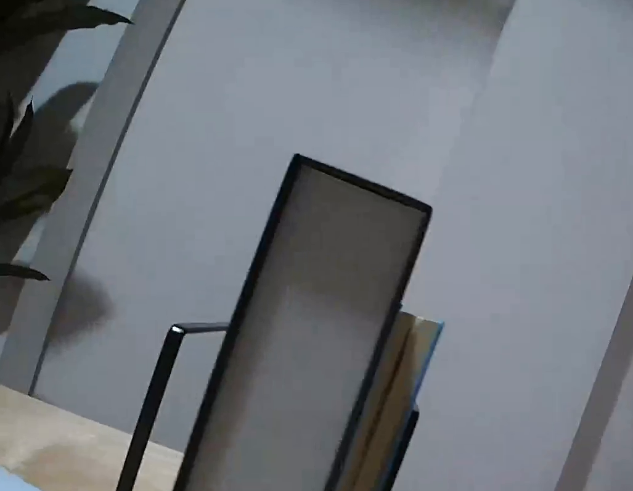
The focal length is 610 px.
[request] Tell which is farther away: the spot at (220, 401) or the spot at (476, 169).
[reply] the spot at (476, 169)
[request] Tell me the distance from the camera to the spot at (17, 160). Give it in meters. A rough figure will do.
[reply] 1.4 m
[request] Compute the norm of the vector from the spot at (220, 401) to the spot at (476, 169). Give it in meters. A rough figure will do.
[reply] 1.3 m
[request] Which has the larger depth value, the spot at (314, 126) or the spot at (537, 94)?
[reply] the spot at (314, 126)
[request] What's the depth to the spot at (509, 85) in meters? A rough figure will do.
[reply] 1.4 m
